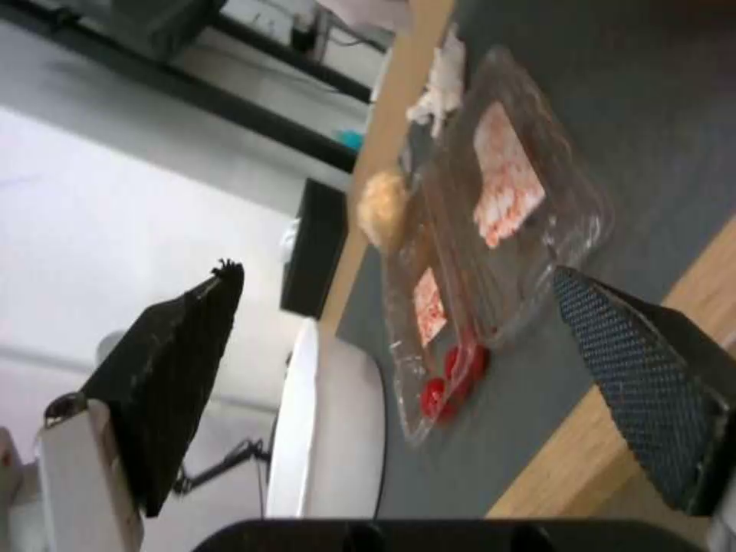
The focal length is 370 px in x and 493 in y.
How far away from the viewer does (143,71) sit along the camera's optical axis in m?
0.805

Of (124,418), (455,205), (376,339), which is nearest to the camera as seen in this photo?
(124,418)

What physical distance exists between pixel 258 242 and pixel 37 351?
651 millimetres

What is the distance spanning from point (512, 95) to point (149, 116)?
0.875m

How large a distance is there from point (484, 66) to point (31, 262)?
3.406 feet

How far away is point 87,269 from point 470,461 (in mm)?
971

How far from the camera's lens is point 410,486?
366 millimetres

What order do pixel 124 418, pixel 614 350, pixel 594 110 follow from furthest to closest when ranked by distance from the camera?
pixel 594 110, pixel 614 350, pixel 124 418

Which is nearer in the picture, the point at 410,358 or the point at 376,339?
the point at 410,358

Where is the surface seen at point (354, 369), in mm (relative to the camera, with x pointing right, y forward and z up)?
(-17, 438, -85)

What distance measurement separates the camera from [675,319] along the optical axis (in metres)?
0.089

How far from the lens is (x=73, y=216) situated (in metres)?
0.827

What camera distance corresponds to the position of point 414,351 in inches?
14.40

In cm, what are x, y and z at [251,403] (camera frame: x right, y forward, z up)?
(-36.9, 116.2, -30.6)

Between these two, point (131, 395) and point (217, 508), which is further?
point (217, 508)

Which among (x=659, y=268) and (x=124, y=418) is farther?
(x=659, y=268)

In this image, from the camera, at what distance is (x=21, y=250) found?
0.848 m

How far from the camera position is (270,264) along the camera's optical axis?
0.940 meters

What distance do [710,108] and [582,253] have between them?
7.8cm

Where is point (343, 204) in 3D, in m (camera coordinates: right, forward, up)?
(-0.057, 0.836, 0.115)

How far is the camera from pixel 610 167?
0.730 feet

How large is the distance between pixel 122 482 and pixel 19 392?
1367mm

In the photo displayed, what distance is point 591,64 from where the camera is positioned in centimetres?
24.9
